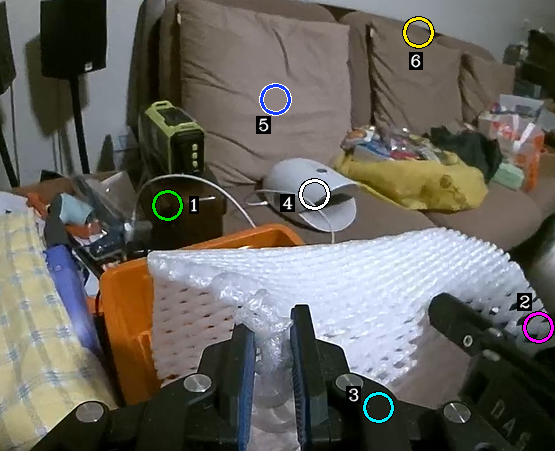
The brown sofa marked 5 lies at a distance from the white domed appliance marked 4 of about 34.0 cm.
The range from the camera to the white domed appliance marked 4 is 68.2 cm.
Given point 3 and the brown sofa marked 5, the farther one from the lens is the brown sofa marked 5.
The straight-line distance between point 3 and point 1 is 44.2 cm.
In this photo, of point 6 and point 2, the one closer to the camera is point 2.
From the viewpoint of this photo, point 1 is 46.9 cm away.
